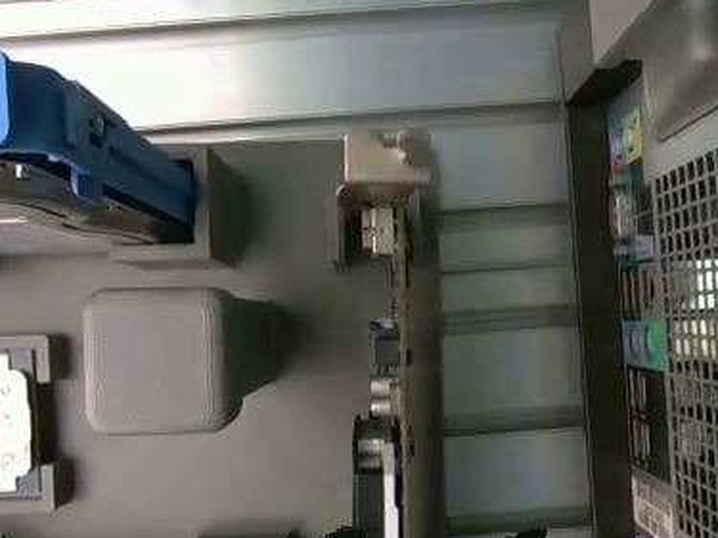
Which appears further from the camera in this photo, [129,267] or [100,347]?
[129,267]

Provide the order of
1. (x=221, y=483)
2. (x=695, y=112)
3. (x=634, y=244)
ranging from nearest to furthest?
(x=695, y=112) < (x=634, y=244) < (x=221, y=483)

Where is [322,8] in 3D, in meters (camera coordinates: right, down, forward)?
(-0.014, -0.100, 0.300)

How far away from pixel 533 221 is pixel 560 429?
8.2cm

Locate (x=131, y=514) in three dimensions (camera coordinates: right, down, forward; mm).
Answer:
(-87, 94, 285)

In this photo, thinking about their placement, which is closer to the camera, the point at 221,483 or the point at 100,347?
the point at 100,347

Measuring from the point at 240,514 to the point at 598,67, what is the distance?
204 mm

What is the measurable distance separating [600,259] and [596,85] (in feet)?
0.20

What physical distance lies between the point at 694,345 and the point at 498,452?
100 millimetres

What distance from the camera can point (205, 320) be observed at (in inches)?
5.83

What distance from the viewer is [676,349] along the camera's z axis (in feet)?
0.74

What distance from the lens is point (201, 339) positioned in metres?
0.15

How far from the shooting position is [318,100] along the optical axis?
0.30 meters

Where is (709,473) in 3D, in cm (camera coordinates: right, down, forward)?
(10.0, 5.8, 20.5)

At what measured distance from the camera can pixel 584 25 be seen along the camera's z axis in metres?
0.25

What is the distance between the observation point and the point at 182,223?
9.65 inches

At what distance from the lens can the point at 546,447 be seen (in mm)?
287

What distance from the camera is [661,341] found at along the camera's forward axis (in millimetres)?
237

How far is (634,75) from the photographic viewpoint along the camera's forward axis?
24.6 centimetres

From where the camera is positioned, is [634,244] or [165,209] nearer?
[165,209]

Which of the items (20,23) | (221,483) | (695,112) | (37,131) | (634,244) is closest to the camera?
(37,131)

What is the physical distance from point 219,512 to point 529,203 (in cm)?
16.8

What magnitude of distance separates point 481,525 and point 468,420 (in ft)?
0.14
